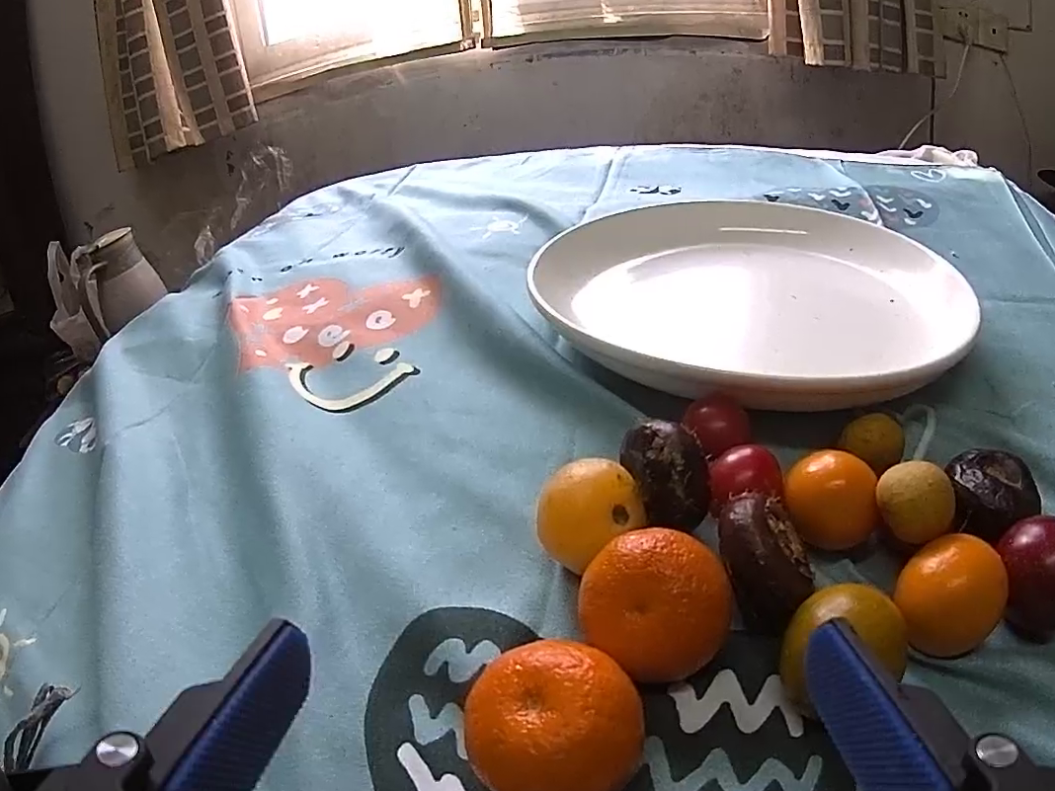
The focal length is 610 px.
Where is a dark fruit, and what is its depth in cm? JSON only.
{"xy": [662, 457], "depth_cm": 19.8}
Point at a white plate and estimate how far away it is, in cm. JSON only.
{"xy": [771, 305], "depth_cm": 32.9}
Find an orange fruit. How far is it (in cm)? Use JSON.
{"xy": [656, 595], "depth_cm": 15.8}
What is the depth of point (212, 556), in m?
0.215
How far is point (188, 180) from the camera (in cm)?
107.3
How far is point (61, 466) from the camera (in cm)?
27.3
